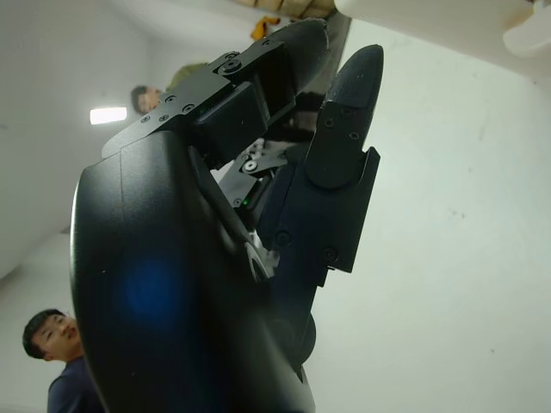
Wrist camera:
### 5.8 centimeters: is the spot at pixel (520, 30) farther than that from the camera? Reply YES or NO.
YES.

